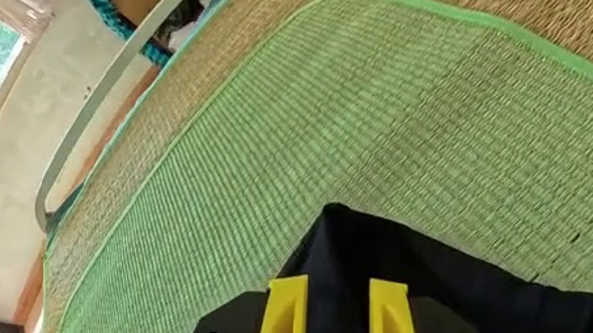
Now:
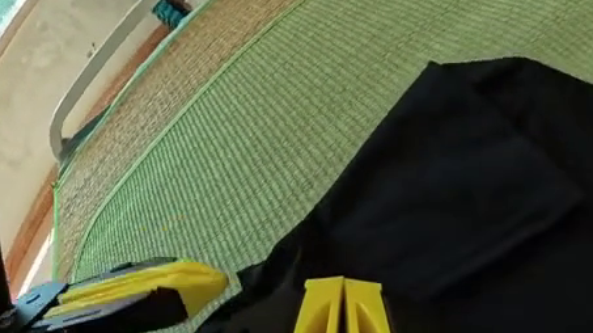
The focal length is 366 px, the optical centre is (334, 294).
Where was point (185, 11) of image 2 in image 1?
[170, 53]
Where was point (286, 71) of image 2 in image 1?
[192, 182]
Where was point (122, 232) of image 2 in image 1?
[87, 321]
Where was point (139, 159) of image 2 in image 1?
[99, 251]
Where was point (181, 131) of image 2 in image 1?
[125, 231]
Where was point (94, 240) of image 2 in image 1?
[71, 322]
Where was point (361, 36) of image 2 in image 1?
[245, 149]
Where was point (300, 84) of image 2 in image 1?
[199, 200]
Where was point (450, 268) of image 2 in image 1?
out of view
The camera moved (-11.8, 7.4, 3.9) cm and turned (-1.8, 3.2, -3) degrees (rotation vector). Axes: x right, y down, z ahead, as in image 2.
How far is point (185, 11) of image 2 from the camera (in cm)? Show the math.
Same point in image 1: (170, 53)
Lens distortion: too large to triangulate
Depth ~ 140.9 cm
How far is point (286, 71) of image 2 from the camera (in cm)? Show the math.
Same point in image 1: (192, 182)
Lens distortion: too large to triangulate
Depth ~ 31.2 cm
